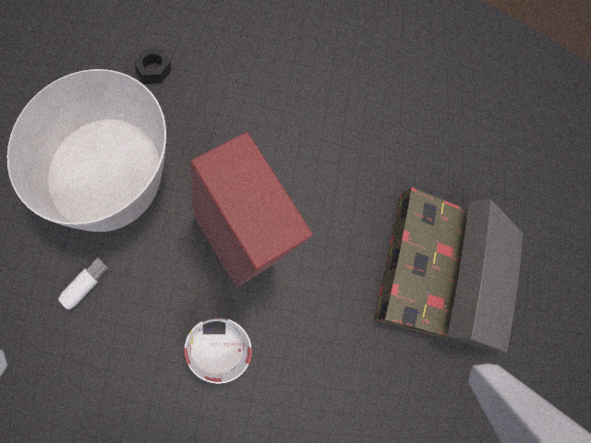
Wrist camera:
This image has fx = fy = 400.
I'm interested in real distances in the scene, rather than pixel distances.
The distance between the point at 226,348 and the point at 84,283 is 133 millimetres.
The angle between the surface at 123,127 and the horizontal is 0°.
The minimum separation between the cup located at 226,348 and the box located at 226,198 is 29 millimetres.
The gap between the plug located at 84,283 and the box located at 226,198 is 89 millimetres.
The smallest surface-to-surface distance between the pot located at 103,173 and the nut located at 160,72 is 43 millimetres.
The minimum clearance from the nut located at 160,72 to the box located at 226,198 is 139 millimetres.
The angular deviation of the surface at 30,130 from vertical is 7°.
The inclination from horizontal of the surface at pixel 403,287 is 0°.
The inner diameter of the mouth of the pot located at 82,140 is 129 millimetres.
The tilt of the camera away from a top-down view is 19°.
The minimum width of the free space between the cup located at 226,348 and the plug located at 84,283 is 91 millimetres.
